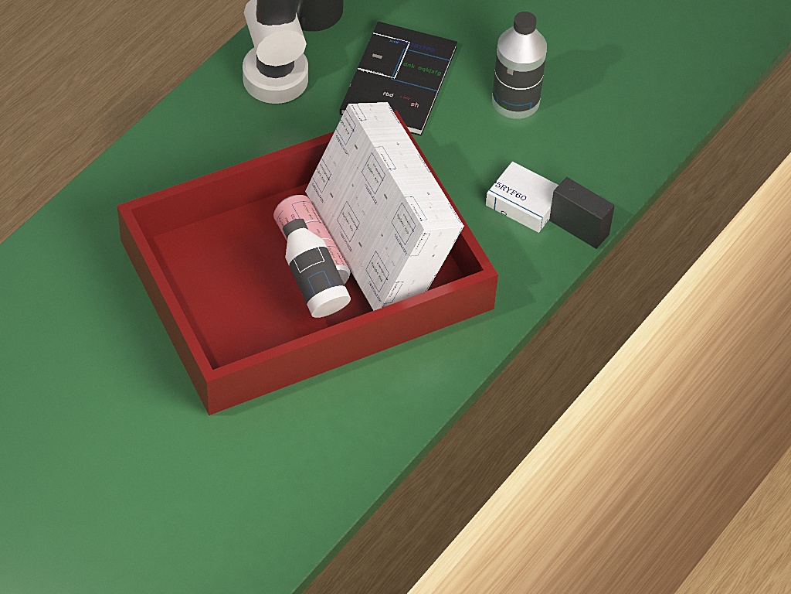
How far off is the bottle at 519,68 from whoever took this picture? Roughly 2.99 m
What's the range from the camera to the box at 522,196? Roughly 2.96 m
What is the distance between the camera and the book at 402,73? Roughly 3.10 m
